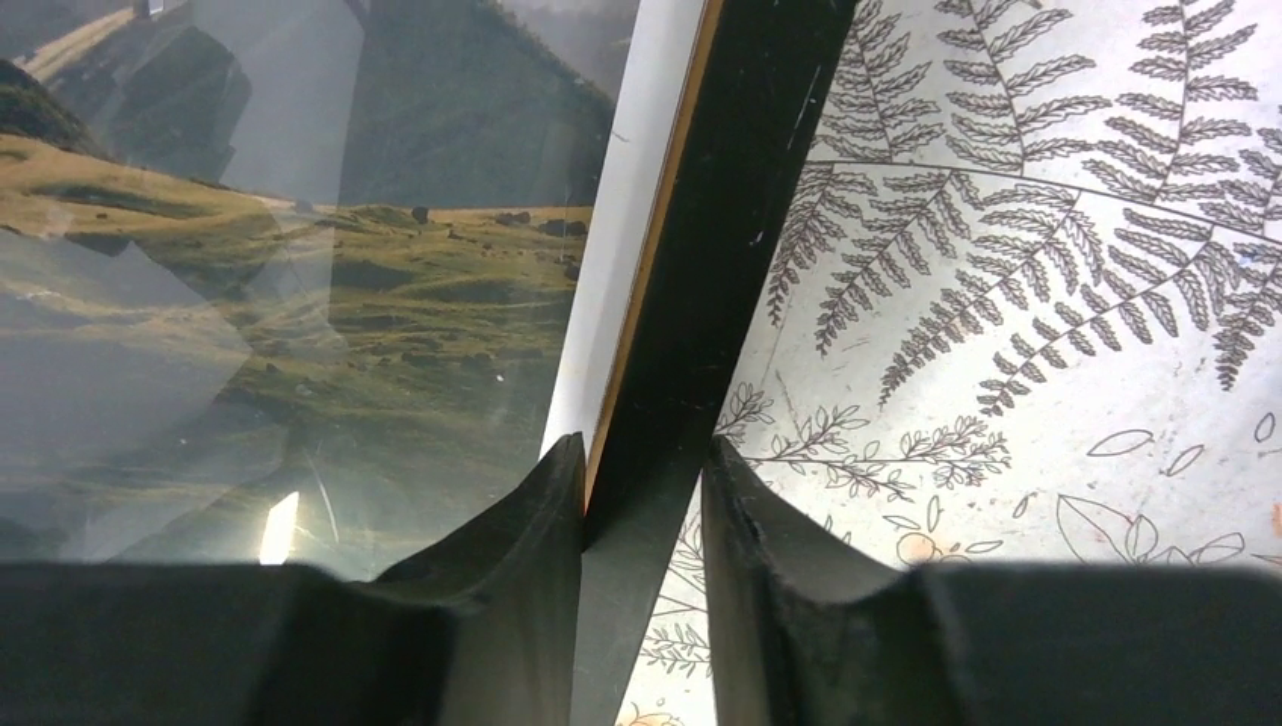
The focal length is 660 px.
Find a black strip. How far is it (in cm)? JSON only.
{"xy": [776, 41], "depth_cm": 11.4}
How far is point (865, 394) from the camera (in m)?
0.147
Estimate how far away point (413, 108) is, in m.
0.144
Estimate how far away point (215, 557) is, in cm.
20.6
